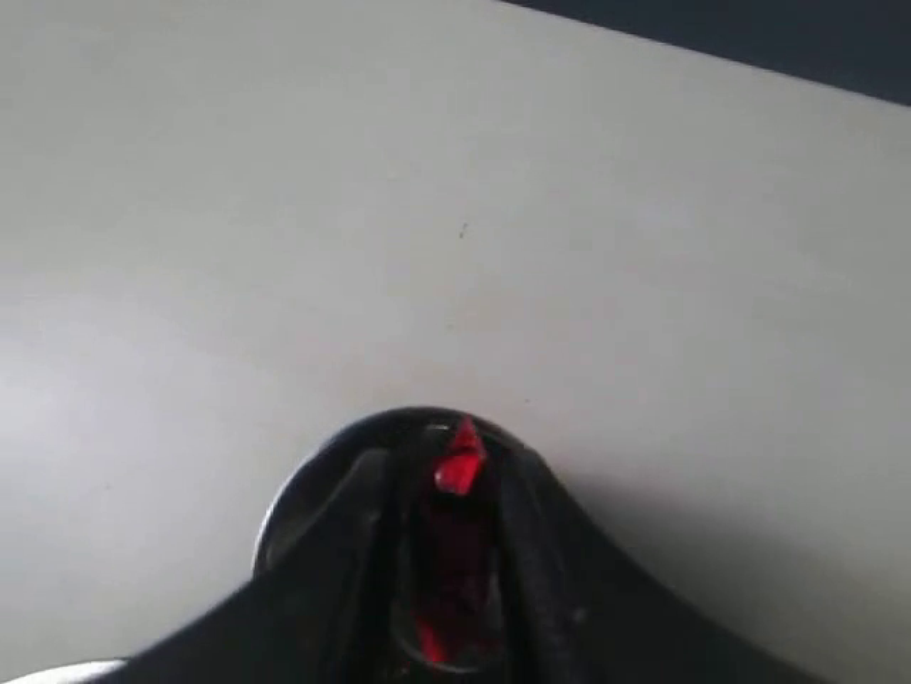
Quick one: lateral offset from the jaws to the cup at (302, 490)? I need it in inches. 1.2in to the left
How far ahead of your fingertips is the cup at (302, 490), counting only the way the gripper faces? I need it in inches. 0.7in
